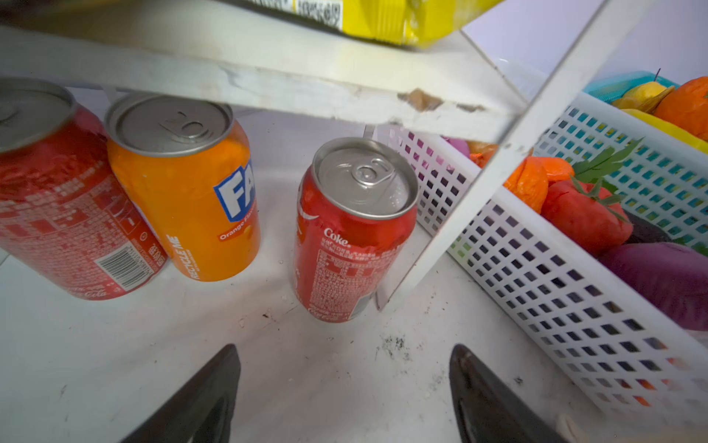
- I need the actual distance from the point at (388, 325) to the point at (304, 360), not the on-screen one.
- 6.9 centimeters.
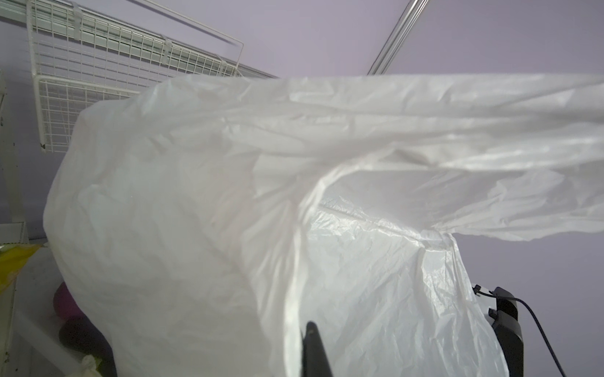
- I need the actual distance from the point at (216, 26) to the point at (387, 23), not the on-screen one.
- 45.6 centimeters.
